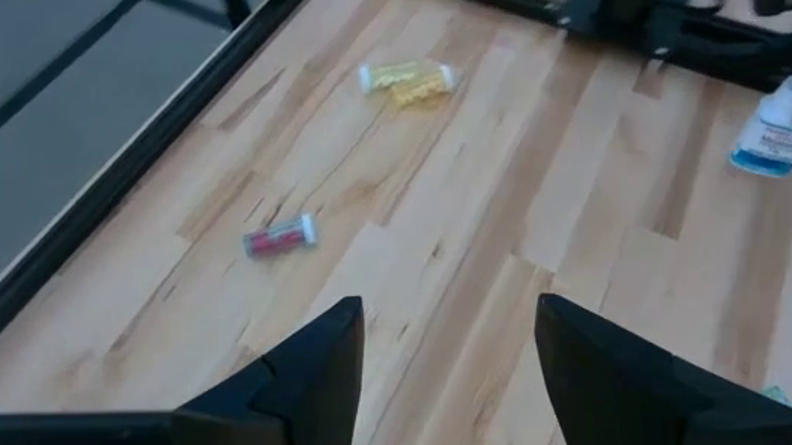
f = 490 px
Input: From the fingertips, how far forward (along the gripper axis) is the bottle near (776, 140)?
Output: About 30.3 centimetres.
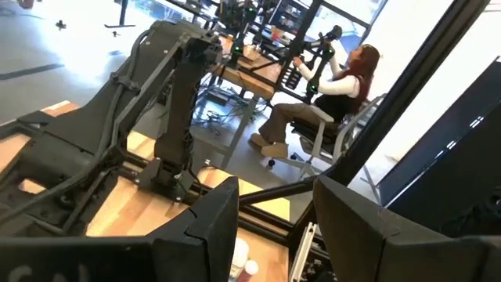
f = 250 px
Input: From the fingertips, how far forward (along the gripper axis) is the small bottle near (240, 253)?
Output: About 29.2 centimetres.
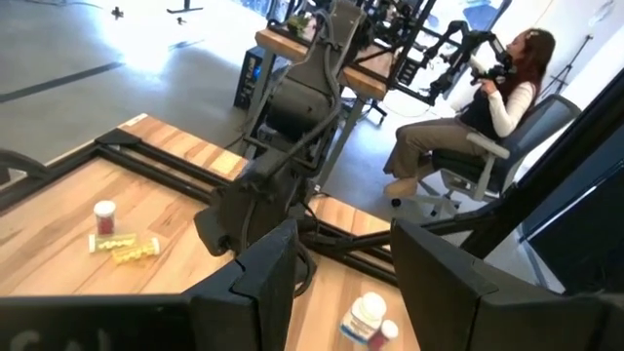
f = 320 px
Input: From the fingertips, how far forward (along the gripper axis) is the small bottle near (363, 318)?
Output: About 28.3 centimetres.
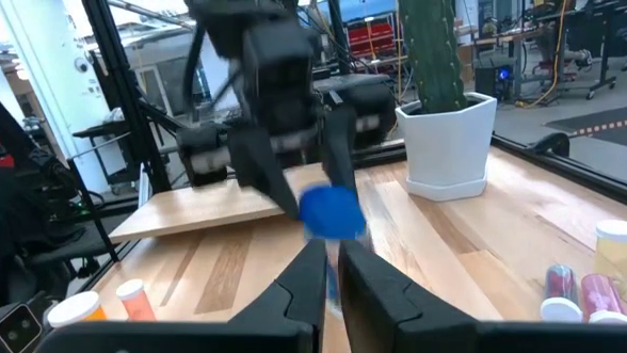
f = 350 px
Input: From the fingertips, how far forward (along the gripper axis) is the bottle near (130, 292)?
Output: About 21.3 centimetres.
